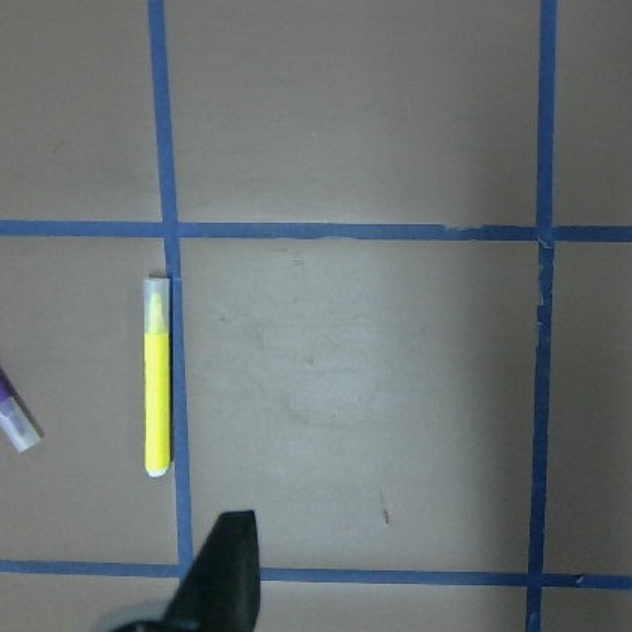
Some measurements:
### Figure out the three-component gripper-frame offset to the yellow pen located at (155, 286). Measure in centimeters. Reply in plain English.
Estimate: 17.9 centimetres left, 1.6 centimetres up and 29.1 centimetres forward.

